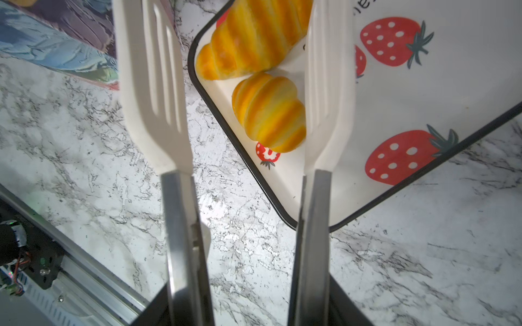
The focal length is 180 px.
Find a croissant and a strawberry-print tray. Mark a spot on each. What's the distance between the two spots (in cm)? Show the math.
Croissant: at (269, 110), depth ~ 17.0 cm
Strawberry-print tray: at (439, 61), depth ~ 17.9 cm
Difference across the image ~ 17.5 cm
Depth difference = 17.9 - 17.0 = 0.9 cm
Distance = sqrt(difference across the image**2 + depth difference**2) = sqrt(17.5**2 + 0.9**2) = 17.5 cm
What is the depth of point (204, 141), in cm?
24.3
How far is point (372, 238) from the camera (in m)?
0.195
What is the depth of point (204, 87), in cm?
22.8
